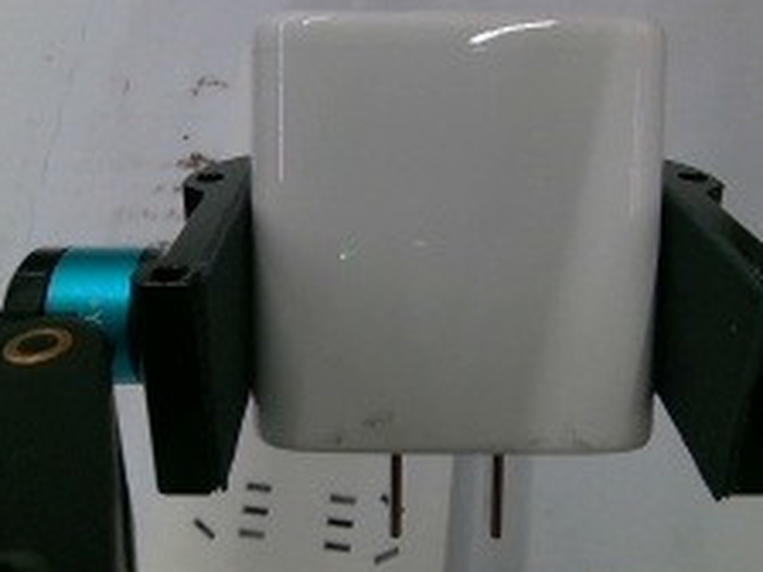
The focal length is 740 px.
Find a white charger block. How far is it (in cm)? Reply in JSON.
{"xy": [461, 127], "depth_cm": 8.7}
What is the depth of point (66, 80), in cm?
30.1
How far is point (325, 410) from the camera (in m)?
0.09
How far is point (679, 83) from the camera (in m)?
0.27
